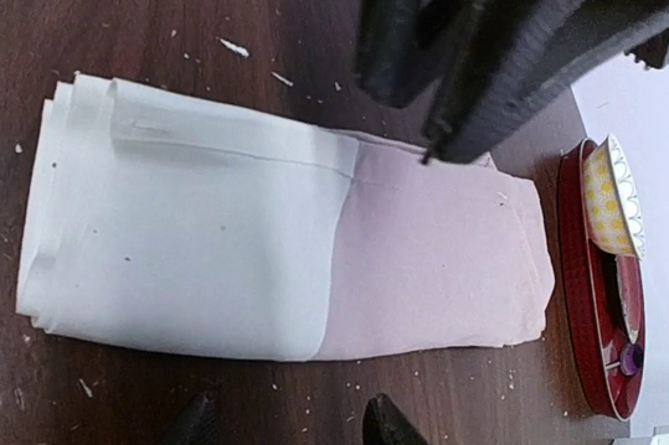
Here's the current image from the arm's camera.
The off-center distance of the pink fabric at (442, 260) from the gripper centerline is 65mm right.
The forward distance from the fingertips along the gripper's axis to the pink fabric at (442, 260) is 80mm.
